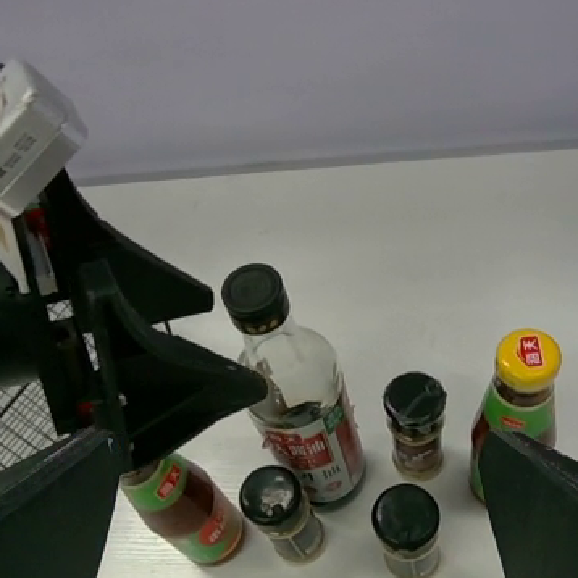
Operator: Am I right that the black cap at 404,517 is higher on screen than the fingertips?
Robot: no
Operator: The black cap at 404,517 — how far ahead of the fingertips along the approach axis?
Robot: roughly 9.6cm
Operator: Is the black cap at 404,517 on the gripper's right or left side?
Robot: right
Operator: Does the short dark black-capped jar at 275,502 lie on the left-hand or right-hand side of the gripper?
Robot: left
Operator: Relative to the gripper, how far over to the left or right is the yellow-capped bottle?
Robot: right 12.1cm
